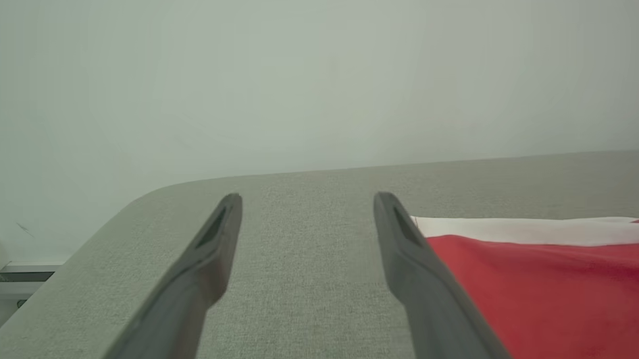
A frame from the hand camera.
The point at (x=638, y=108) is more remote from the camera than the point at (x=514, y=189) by 24.9 centimeters.
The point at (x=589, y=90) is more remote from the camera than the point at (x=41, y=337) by 37.7 centimeters.
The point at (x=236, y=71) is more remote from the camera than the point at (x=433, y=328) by 57.4 centimeters.
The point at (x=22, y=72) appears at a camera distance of 65.4 centimeters.
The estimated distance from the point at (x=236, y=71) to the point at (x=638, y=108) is 79.4 centimeters.
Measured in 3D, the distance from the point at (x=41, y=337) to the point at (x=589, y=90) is 90.7 centimeters.
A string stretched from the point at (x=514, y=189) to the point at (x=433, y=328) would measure 39.3 centimeters.
